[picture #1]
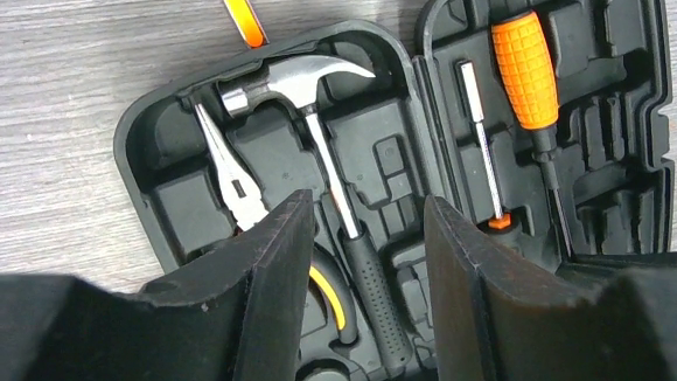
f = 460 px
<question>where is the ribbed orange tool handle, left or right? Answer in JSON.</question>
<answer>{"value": "right"}</answer>
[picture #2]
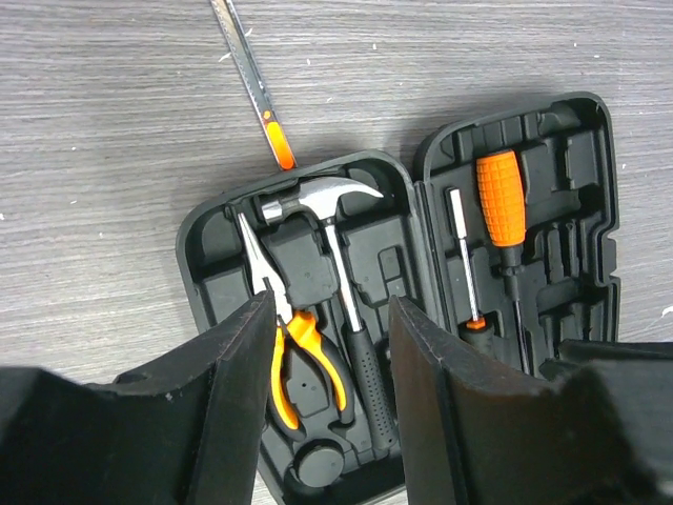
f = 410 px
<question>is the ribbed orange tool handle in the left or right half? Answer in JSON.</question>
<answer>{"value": "right"}</answer>
